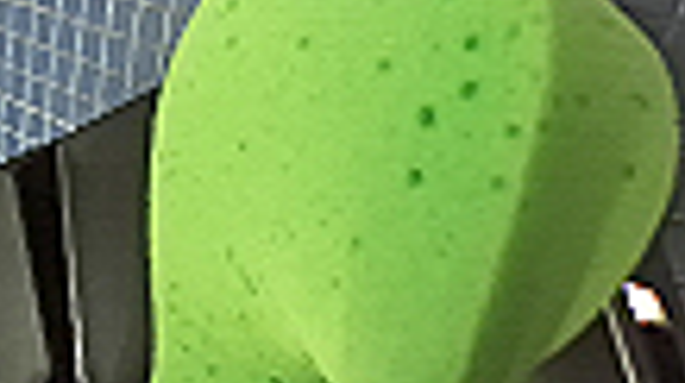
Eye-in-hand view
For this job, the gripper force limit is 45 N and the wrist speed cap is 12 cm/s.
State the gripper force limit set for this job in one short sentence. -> The gripper force limit is 45 N.
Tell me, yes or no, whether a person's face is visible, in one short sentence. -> No, there is no person's face visible.
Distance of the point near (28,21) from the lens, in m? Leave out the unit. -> 0.786
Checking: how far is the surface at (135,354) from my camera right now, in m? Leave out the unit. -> 0.447
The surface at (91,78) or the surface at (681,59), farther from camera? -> surface at (91,78)
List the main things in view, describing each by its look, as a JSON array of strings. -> ["large green object with dark spots", "blue surface with a pale grid pattern", "dark surfaces in the background", "small bright white spot"]
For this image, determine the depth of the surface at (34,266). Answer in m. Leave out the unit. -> 0.457
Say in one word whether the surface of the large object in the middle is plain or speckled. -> Speckled
